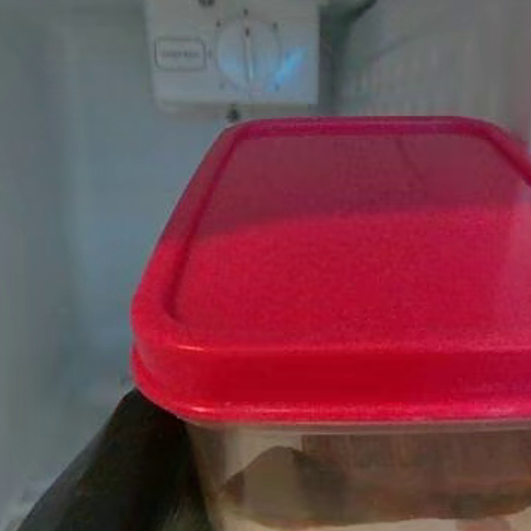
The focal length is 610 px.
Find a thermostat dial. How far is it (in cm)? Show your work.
Location: (247, 57)
Endpoints: (249, 17), (249, 91)
Size in pixels = 91 - 17 = 74 px
Actual size ≈ 3.8 cm
Distance = focal length * actual size / size in pixels = 610 * 3.8 / 74 = 31.3 cm
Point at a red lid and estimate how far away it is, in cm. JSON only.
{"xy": [391, 262], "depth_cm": 7.3}
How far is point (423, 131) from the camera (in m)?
0.12
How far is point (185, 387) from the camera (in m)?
0.06
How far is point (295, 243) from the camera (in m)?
0.08
